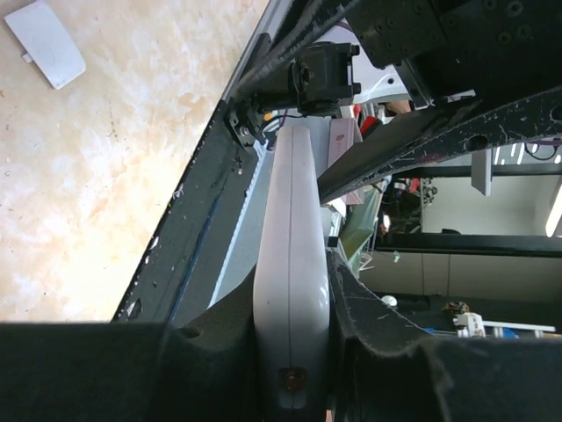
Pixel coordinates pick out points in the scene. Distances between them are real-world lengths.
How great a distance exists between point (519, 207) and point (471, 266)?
1033mm

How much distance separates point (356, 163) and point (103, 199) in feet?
0.730

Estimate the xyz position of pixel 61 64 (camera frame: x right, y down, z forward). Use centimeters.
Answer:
(-15.6, -10.4, 27.7)

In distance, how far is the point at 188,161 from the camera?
1.368ft

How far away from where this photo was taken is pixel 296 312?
8.1 centimetres

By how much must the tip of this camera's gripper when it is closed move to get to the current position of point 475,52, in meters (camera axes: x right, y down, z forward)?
(0.075, -0.088, 0.009)

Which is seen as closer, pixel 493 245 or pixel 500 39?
pixel 500 39

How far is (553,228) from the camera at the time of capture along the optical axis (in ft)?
13.193

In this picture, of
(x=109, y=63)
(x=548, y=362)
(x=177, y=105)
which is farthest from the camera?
(x=177, y=105)

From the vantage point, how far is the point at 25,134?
255mm

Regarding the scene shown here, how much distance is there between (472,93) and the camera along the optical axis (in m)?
0.187

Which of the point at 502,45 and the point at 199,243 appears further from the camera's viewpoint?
the point at 199,243

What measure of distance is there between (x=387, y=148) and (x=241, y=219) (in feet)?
1.186

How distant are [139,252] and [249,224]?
0.208 metres

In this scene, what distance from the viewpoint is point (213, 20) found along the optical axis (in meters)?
0.460

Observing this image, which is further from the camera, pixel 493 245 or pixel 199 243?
pixel 493 245

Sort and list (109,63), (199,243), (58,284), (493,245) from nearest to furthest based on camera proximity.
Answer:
(58,284) → (109,63) → (199,243) → (493,245)

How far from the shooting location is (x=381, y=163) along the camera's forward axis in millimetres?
174

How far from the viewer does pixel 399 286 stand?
4469mm

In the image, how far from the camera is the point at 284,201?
111 millimetres

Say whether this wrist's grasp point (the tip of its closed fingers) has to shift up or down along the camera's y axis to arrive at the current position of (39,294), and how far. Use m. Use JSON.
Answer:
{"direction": "down", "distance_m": 0.037}

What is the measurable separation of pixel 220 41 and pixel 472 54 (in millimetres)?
383

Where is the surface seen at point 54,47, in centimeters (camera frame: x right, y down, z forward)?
(-15.8, -11.5, 27.2)

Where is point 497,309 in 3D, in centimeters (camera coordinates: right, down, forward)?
(247.8, 112.1, 418.3)

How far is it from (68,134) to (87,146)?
0.017 metres

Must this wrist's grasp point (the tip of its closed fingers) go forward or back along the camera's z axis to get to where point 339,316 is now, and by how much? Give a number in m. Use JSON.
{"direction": "back", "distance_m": 0.061}

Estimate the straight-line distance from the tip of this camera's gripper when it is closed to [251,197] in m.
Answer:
0.403
